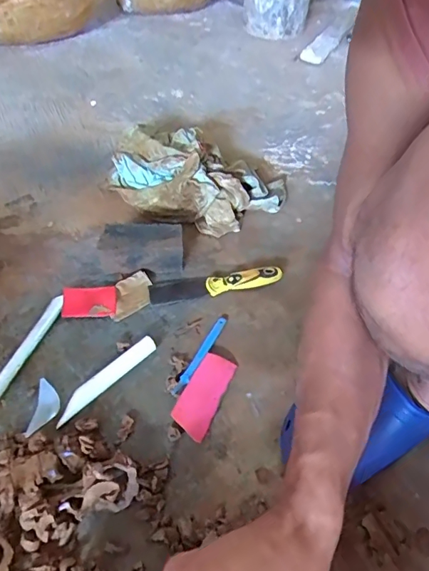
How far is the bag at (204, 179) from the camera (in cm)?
76.9
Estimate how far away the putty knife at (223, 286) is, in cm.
66.1
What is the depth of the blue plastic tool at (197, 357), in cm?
59.2
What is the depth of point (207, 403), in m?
0.552
